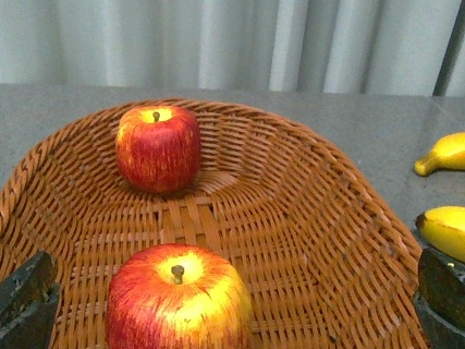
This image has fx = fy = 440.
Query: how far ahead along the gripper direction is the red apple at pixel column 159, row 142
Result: 0.212 m
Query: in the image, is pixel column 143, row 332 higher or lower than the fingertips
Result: lower
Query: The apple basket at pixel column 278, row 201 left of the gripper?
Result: nope
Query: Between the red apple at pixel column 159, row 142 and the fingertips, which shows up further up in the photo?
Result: the red apple at pixel column 159, row 142
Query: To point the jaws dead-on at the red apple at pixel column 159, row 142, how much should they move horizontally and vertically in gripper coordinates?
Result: left 0.031 m; down 0.079 m
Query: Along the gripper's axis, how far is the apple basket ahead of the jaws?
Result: 0.220 m
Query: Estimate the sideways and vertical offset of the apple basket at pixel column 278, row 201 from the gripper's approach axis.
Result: right 0.065 m; down 0.137 m
